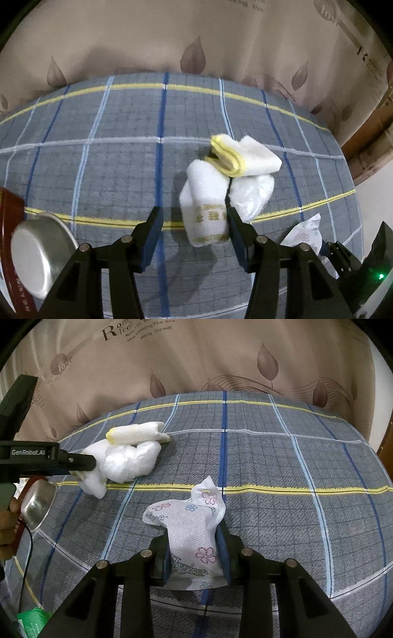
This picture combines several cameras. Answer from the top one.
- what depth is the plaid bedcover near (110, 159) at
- 16.7cm.
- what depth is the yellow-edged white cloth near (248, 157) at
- 13.6cm.
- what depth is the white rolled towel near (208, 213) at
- 11.3cm.
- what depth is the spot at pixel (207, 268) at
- 13.3cm.
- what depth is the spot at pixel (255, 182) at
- 14.5cm.
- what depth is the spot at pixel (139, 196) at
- 15.6cm.
